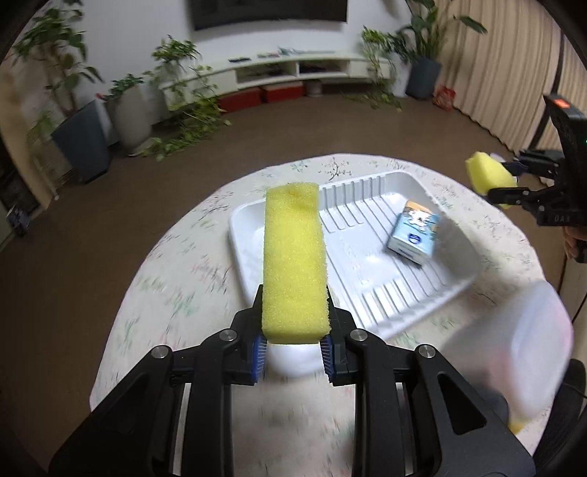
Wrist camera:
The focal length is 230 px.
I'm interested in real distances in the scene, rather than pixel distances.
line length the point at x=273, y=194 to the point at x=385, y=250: 8.1in
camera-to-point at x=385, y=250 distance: 10.3in
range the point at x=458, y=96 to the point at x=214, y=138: 110.2in
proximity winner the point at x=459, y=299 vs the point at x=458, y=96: The point at x=459, y=299
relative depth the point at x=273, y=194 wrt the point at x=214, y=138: -48.1in
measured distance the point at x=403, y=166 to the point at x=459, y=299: 10.0in
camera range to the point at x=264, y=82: 56.8in
